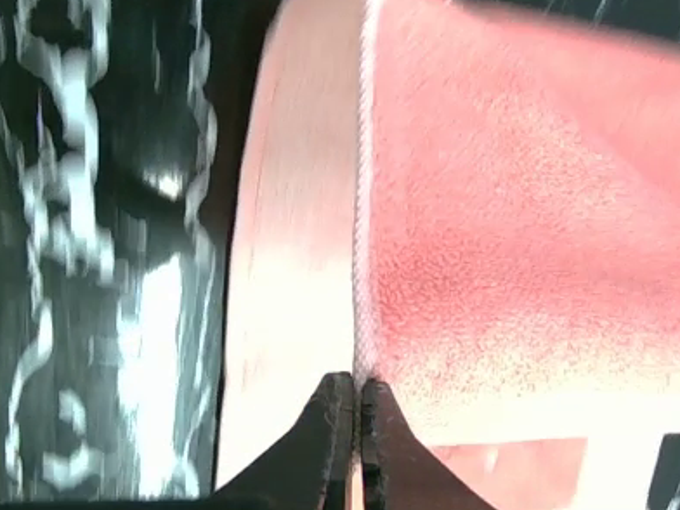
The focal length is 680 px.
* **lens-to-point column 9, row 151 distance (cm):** 20
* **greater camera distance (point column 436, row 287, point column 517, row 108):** point column 517, row 108
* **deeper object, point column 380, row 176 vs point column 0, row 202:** point column 0, row 202
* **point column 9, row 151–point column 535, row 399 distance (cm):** 16
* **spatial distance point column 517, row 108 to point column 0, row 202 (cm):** 15
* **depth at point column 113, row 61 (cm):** 20
